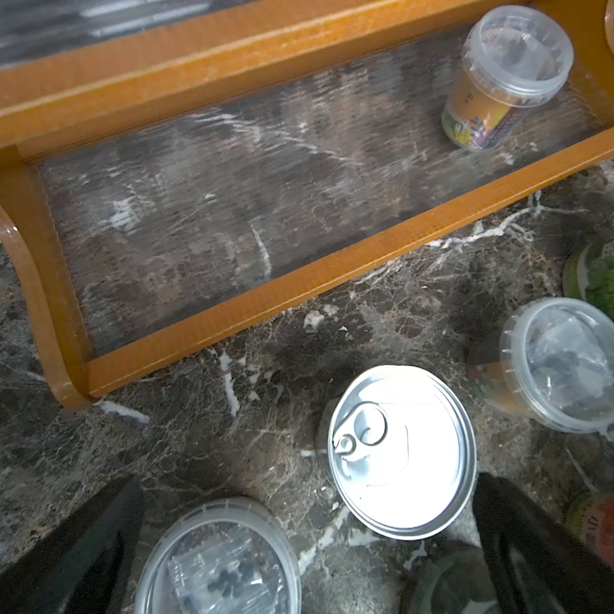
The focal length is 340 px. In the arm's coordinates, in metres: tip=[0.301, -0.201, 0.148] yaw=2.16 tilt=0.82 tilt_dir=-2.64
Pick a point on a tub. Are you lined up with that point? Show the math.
Tub: at (220, 563)
Where the gripper would land if lowered vertically: (290, 458)
Offset right in the image: about -0.032 m
Offset up in the image: about -0.036 m
Image right, in the arm's axes = (cos(yaw), sin(yaw)) = (cos(2.16), sin(2.16)) = (-0.556, 0.831)
Image up, in the arm's axes = (-sin(yaw), cos(yaw)) = (-0.831, -0.556)
Move = offset right * image right + offset up * image up = -0.032 * (-0.556, 0.831) + (-0.036) * (-0.831, -0.556) = (0.048, -0.007) m
Goal = tip + move = (0.301, -0.201) + (0.048, -0.007) = (0.349, -0.208) m
Length of the move = sqrt(0.048^2 + (-0.007)^2) = 0.049 m
Lined up (within 0.02 m)? 0.049 >= 0.02, so no
